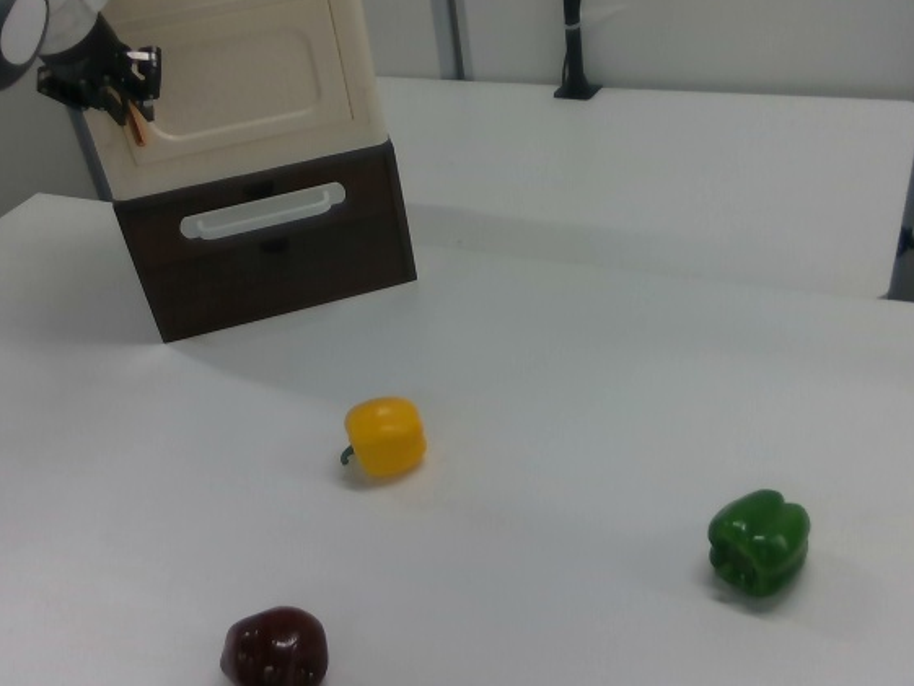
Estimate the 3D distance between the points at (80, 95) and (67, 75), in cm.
9.6
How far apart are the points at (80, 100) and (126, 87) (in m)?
0.063
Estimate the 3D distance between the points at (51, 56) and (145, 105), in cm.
15.2
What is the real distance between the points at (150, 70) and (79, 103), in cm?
10.1
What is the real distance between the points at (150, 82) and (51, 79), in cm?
10.1
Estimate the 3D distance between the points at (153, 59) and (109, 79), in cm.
5.0
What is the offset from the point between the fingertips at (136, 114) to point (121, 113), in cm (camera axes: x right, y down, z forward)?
-1.5, -0.1, -0.4
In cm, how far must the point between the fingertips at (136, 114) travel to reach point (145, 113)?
2.7
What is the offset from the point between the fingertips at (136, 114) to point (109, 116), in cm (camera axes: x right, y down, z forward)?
-2.4, 0.5, -1.6
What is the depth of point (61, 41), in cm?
93.4
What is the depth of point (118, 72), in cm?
103.7
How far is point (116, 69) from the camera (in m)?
1.032
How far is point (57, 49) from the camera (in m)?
0.942
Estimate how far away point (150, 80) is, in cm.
105.6
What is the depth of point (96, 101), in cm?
107.9
